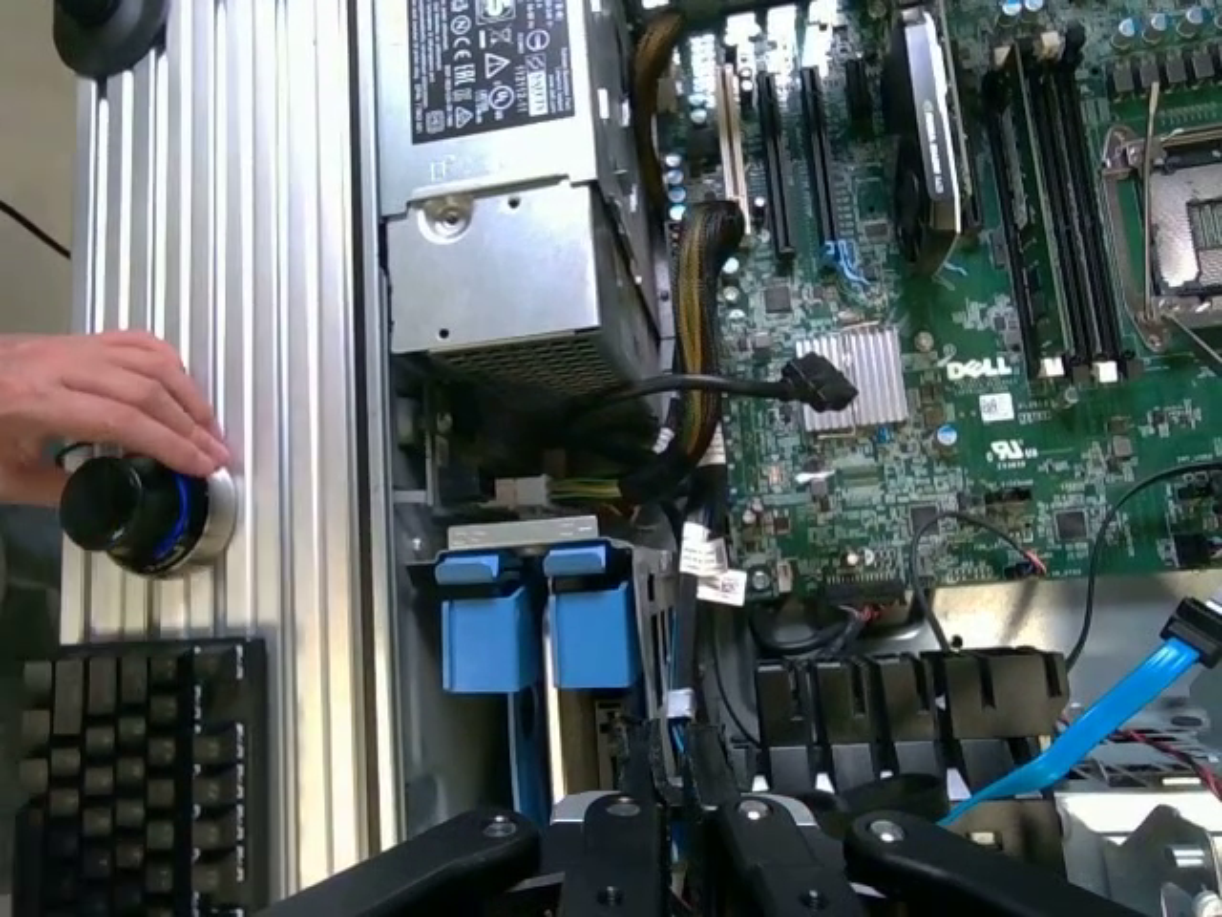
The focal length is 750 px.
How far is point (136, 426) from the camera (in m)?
0.357
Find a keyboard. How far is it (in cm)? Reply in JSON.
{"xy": [134, 782], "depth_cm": 36.1}
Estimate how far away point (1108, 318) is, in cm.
31.8
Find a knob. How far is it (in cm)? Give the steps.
Pixel: (146, 514)
Edges: (138, 573), (156, 464)
Span in the image = sqrt((156 - 138)**2 + (573 - 464)**2) = 110 px
True span ~ 5.8 cm
Distance from the camera = focal length * true span / span in the image = 750 * 5.8 / 110 = 39.5 cm
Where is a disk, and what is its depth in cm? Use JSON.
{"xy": [491, 644], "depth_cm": 21.3}
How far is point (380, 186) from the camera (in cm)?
22.5
